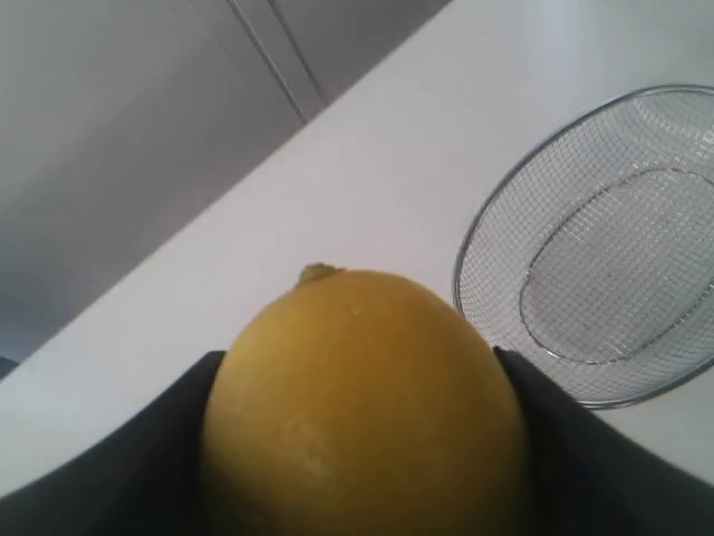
When the lemon located at column 363, row 403 and the spot at pixel column 88, row 246 are compared by camera distance, the farther is the spot at pixel column 88, row 246.
Between the basket located at column 501, row 225 and the spot at pixel column 353, row 89, the nearer to the camera turns out to be the basket located at column 501, row 225.
The real-world distance between the lemon located at column 363, row 403 and the basket located at column 501, row 225 is approximately 0.47 m.
The camera is separated from the spot at pixel column 280, row 18 by 1.04 m.
Of the spot at pixel column 253, row 57 and the spot at pixel column 663, row 367, nearest the camera position is the spot at pixel column 663, row 367.
The distance from the spot at pixel column 533, row 242 to the spot at pixel column 88, row 246 is 0.89 m.
The distance from the spot at pixel column 663, row 367 to the spot at pixel column 353, row 89 is 0.49 m.
